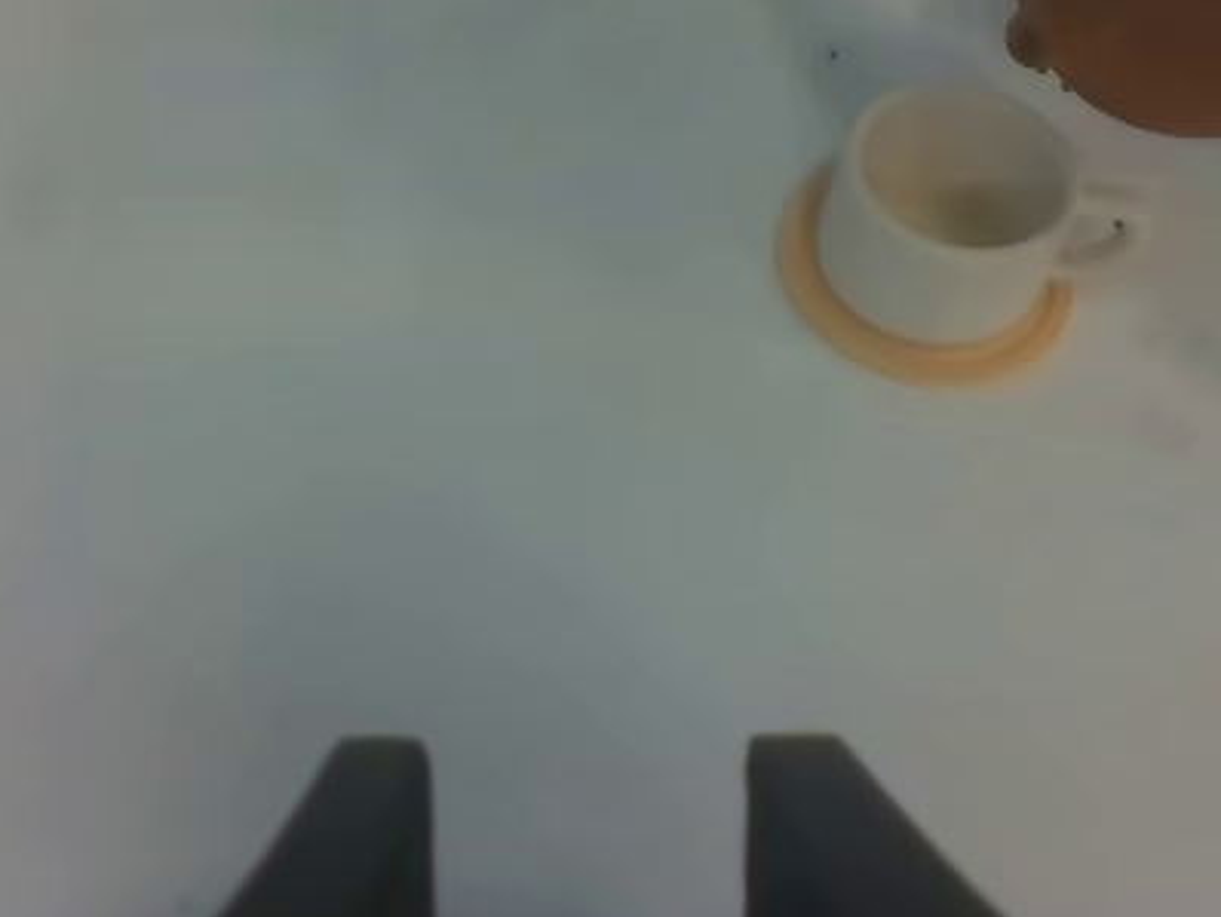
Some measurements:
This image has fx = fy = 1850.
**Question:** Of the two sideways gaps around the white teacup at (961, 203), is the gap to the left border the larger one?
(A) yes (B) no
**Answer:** A

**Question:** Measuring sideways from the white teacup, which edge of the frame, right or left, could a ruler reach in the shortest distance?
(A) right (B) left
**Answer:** A

